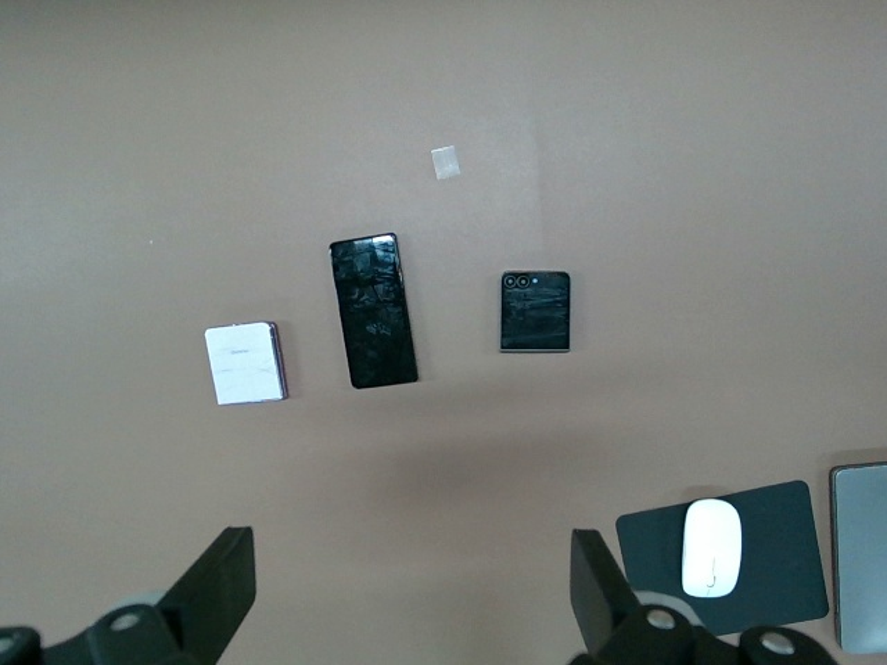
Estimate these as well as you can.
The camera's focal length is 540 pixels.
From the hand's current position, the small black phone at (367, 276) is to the left.
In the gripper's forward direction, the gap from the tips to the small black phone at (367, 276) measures 402 mm.
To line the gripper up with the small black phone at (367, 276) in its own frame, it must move 92 mm up.
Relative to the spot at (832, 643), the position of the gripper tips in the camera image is higher.
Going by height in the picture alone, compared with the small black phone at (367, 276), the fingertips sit lower.
